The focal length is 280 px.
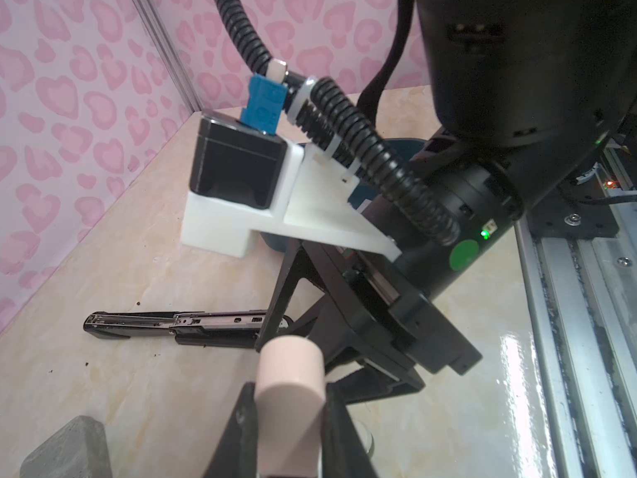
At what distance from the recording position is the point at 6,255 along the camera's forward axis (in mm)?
422

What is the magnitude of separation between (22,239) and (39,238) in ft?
0.084

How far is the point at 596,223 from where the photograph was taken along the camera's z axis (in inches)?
12.95

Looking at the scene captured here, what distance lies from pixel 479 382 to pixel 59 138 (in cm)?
74.2

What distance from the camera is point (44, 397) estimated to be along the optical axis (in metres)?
0.318

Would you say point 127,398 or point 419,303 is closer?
point 419,303

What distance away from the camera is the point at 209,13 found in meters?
0.625

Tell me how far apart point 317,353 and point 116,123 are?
73.5cm

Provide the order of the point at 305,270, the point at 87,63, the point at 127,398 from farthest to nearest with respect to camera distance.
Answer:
1. the point at 87,63
2. the point at 127,398
3. the point at 305,270

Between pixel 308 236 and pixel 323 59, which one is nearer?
pixel 308 236

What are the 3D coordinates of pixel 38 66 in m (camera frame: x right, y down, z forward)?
(-0.504, -0.292, 0.449)

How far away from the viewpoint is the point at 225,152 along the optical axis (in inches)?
3.56

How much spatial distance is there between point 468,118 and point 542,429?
0.831 feet

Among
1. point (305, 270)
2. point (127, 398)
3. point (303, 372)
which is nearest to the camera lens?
point (303, 372)

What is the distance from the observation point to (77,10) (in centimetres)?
49.9

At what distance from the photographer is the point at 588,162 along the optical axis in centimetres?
34.1

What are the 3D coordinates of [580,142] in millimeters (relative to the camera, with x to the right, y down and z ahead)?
(108, -37, 130)

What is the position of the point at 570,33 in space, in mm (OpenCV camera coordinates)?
(60, -46, 74)

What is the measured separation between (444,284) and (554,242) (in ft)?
0.904

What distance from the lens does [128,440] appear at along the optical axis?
0.901ft

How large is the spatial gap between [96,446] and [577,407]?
1.419ft

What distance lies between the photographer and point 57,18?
1.540 feet
